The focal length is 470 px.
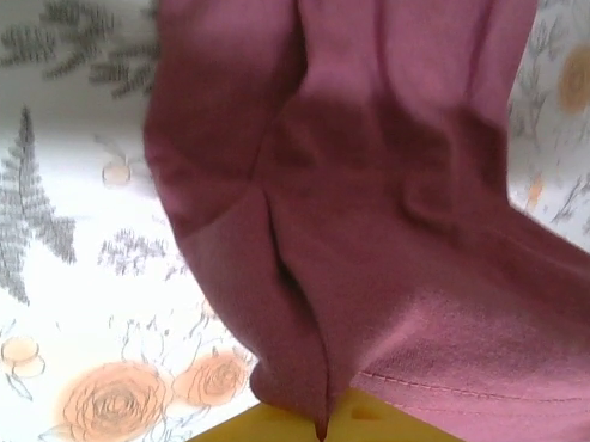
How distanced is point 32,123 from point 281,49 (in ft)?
0.276

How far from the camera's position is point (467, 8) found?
20.2 cm

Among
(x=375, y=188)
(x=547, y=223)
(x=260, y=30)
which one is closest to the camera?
(x=260, y=30)

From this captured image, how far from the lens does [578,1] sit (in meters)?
0.245

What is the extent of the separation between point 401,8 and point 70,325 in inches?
6.71

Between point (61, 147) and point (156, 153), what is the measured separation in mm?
28

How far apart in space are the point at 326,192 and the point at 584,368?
102 millimetres

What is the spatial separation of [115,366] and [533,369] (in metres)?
0.144

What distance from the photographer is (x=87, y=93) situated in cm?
14.4

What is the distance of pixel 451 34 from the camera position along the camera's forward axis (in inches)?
7.89

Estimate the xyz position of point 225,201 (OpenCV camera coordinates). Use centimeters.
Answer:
(-2.3, -0.7, 16.0)

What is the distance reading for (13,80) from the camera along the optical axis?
134 millimetres

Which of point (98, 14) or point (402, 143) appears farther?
point (402, 143)

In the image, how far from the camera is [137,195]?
0.160m

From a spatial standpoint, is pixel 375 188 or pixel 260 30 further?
pixel 375 188

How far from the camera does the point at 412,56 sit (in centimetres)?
19.2

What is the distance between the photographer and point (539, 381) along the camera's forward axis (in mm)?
133

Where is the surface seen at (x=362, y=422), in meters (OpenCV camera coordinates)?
(0.011, 0.033, 0.075)

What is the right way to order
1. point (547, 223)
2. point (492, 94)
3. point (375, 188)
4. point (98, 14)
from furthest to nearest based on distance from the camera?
point (547, 223) → point (492, 94) → point (375, 188) → point (98, 14)

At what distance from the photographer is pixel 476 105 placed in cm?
21.5

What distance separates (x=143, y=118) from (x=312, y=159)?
2.40 inches

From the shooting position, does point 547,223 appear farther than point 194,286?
Yes

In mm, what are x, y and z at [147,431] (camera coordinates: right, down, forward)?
(-61, 87, 189)
